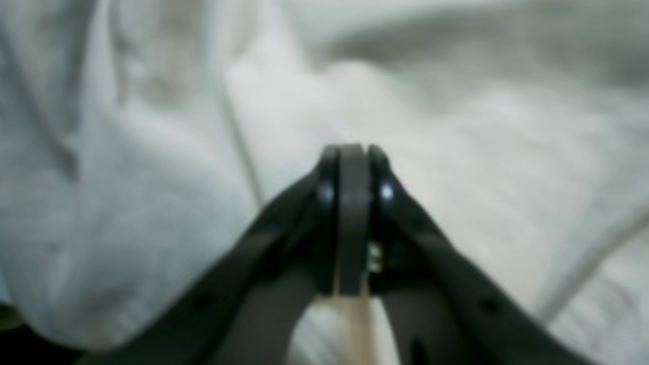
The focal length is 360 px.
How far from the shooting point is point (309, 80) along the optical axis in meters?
0.12

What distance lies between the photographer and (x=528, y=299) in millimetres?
120

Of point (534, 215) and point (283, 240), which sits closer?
point (283, 240)

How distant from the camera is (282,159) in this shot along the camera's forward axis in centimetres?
12.1

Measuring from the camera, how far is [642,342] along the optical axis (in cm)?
11.8

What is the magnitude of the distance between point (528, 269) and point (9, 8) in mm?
193

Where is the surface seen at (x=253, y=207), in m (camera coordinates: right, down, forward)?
(-0.024, 0.008, 0.124)

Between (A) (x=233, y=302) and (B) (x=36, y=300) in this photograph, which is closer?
(A) (x=233, y=302)

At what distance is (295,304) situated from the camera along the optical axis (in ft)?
0.30

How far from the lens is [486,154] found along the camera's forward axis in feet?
0.39

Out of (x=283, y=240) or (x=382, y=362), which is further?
(x=382, y=362)

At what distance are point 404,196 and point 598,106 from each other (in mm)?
80

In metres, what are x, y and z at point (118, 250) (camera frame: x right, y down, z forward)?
(-0.070, 0.023, 0.125)

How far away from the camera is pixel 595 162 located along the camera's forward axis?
0.377 ft

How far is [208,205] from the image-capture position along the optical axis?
0.407 ft

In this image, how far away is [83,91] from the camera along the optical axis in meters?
0.12

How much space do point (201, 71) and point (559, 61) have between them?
12.0 cm

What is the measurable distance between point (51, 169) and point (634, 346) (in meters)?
0.21

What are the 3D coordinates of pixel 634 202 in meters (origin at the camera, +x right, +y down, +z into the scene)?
(0.104, 0.007, 0.113)

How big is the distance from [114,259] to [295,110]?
0.262ft
